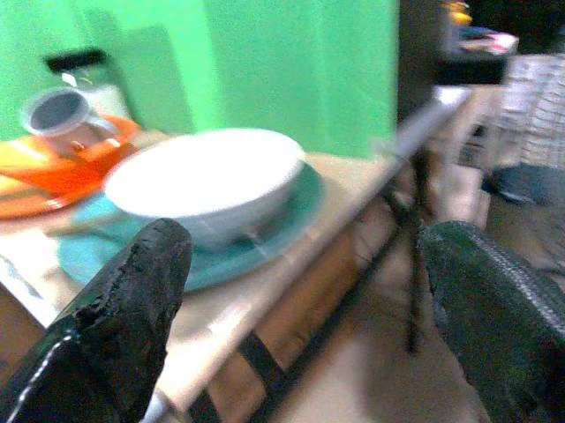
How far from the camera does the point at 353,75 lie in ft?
1.134

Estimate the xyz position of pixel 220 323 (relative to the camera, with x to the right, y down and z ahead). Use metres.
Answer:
(-0.039, 0.071, 0.218)

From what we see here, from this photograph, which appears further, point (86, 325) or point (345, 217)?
point (345, 217)

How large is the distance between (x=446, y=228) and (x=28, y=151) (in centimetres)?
52.5

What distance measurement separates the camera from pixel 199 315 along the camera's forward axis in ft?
0.713

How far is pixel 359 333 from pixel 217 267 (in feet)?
2.567

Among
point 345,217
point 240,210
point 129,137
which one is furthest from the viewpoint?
point 129,137

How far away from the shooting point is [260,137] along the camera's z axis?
311 millimetres

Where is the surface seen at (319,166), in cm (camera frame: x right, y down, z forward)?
(3.9, -4.6, 39.4)

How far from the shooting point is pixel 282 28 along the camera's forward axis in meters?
0.370

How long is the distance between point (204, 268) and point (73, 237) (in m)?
0.128

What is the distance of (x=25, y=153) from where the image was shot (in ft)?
1.476

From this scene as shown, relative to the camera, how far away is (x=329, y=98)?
37.4 cm

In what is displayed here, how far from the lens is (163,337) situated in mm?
77

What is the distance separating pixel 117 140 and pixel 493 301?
0.428 metres

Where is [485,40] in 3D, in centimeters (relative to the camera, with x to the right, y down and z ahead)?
(47.4, -39.5, 83.7)

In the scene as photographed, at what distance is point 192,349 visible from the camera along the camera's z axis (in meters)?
0.204

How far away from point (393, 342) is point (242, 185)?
742mm

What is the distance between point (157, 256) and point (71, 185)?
1.289 ft

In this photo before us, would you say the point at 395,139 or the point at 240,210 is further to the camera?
the point at 395,139

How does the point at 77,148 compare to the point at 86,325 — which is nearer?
the point at 86,325

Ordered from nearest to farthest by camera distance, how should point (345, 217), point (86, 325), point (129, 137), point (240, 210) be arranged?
1. point (86, 325)
2. point (240, 210)
3. point (345, 217)
4. point (129, 137)

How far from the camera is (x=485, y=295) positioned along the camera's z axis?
7.1 cm
